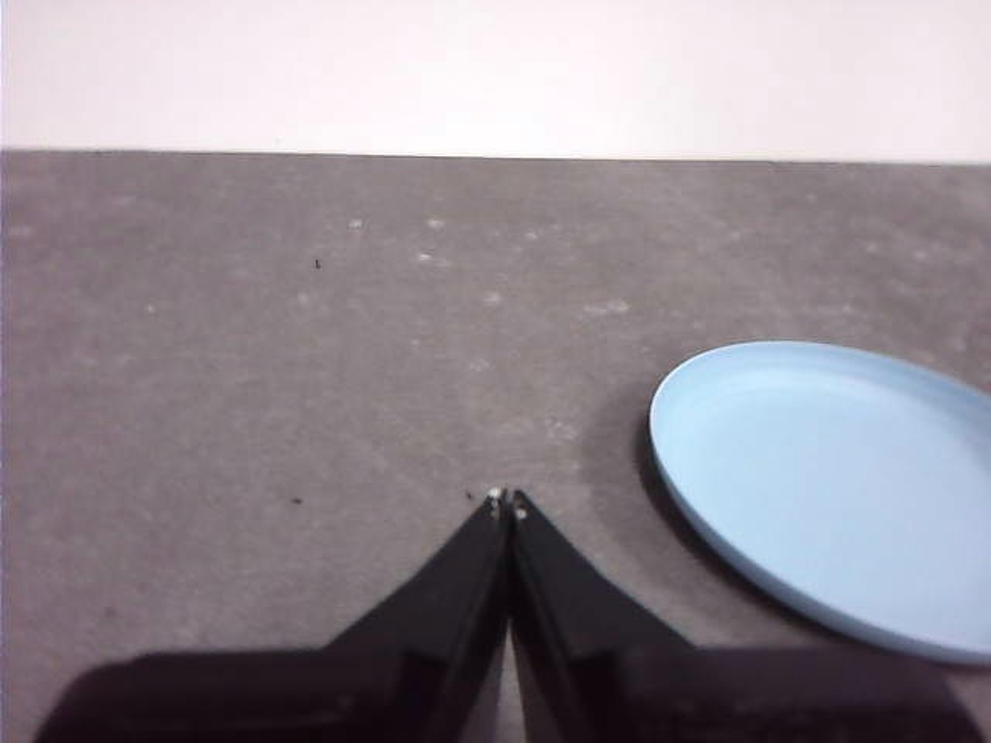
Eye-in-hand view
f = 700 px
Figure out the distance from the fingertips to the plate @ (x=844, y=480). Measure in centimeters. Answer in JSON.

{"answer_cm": 26.0}

